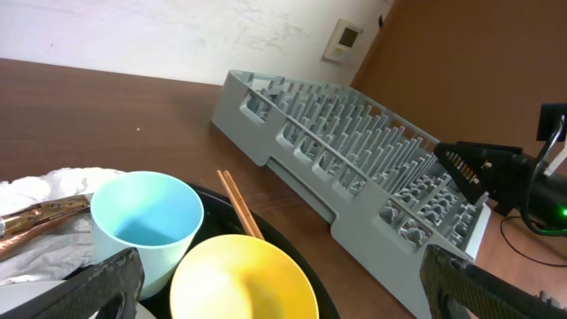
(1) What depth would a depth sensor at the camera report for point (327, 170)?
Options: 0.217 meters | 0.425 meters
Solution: 0.425 meters
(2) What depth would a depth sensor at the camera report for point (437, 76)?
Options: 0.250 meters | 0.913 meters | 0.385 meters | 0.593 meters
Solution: 0.913 meters
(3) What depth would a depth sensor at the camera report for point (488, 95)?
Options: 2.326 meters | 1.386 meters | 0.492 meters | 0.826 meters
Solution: 0.826 meters
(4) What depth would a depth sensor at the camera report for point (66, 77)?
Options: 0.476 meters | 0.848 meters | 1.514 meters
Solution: 0.476 meters
